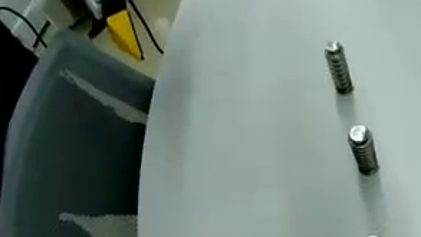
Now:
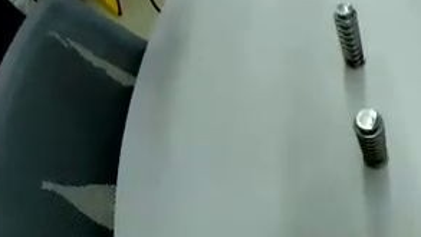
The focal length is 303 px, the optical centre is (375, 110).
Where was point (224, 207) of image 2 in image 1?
[241, 221]
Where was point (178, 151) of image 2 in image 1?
[195, 176]
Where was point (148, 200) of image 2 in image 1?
[169, 221]
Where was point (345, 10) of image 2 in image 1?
[334, 47]
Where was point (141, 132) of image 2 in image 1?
[157, 162]
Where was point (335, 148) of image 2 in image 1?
[331, 163]
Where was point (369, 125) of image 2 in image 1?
[361, 137]
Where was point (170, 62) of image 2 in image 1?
[178, 98]
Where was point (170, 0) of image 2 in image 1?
[172, 42]
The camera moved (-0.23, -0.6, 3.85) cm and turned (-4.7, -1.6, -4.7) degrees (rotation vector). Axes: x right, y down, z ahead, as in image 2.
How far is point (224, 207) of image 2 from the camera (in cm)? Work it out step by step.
In image 1: (241, 221)
Lens distortion: too large to triangulate
Depth by eye ~ 18.7 cm
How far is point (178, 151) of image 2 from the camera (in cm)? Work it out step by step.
In image 1: (195, 176)
Lens distortion: too large to triangulate
Depth by eye ~ 21.0 cm
